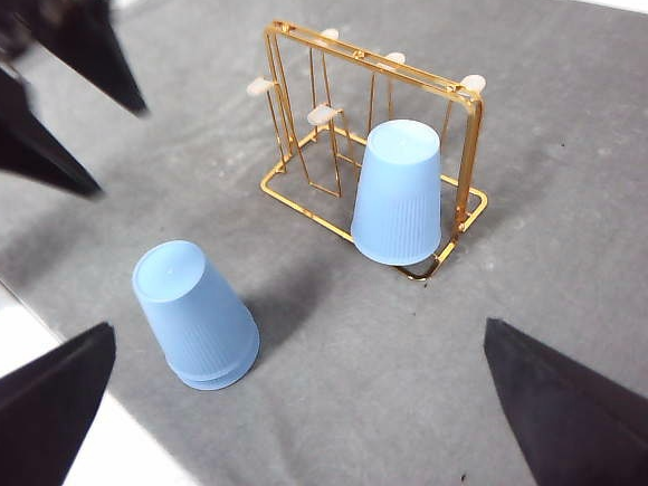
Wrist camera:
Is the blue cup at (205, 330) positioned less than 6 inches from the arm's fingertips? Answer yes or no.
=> No.
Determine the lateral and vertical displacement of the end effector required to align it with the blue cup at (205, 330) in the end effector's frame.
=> 2.9 inches to the left; 5.9 inches down.
